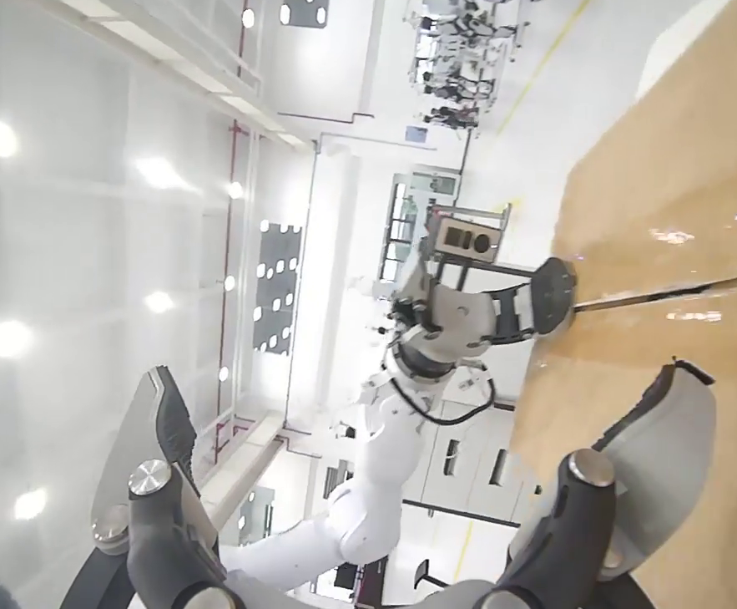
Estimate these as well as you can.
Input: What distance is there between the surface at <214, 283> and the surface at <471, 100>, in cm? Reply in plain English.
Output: The surface at <471, 100> lies at a distance from the surface at <214, 283> of about 390.4 cm.
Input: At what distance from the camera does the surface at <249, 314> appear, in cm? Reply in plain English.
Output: The surface at <249, 314> lies at roughly 595.9 cm from the camera.
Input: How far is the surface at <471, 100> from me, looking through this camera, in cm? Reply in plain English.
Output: In this image, the depth of the surface at <471, 100> is roughly 475.5 cm.
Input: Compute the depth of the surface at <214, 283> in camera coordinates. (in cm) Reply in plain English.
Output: From the viewpoint of this photo, the surface at <214, 283> is 545.9 cm away.
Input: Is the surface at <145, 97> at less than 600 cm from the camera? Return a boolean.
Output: true
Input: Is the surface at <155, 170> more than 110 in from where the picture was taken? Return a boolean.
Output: true
